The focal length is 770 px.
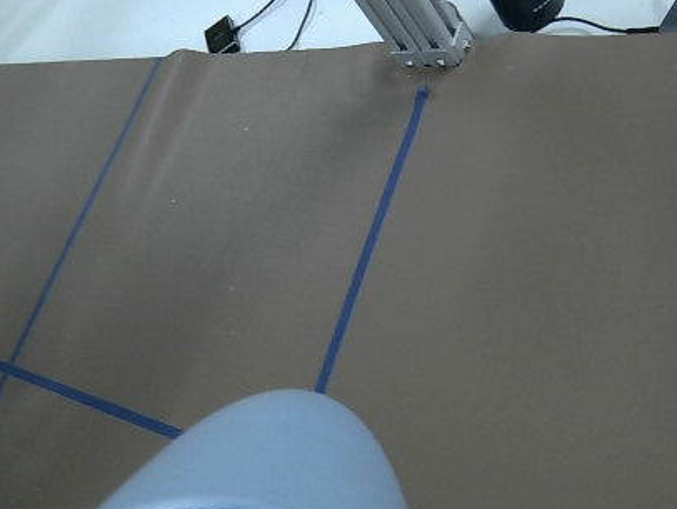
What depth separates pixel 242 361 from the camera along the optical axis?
68.1 centimetres

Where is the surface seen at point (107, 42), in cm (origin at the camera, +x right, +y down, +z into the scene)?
(-34.7, -31.9, 115.8)

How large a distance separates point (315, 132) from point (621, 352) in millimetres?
375

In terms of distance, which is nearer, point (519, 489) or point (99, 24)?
point (519, 489)

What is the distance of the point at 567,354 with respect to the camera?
50.9 cm

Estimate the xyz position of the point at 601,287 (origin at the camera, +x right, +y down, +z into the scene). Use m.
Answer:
(0.176, 0.022, 0.513)

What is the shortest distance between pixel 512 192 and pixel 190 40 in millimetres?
595

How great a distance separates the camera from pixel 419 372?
57.0 centimetres

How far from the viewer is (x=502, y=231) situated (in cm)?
57.6

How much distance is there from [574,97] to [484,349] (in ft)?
0.68

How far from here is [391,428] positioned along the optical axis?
0.57 m

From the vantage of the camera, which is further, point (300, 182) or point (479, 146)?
point (300, 182)

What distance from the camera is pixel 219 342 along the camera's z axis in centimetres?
70.9

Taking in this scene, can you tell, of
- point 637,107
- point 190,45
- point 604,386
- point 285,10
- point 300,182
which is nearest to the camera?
point 604,386

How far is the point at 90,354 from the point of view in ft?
2.68

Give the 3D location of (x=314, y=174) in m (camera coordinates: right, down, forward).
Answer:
(-0.023, -0.076, 0.724)

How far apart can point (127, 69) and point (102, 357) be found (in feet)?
1.34

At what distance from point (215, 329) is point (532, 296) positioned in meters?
0.31

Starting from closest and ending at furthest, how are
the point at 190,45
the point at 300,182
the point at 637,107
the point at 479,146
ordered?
the point at 637,107
the point at 479,146
the point at 300,182
the point at 190,45

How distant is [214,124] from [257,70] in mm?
76

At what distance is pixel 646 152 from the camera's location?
20.96 inches

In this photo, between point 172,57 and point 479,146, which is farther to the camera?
point 172,57

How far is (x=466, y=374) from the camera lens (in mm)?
547
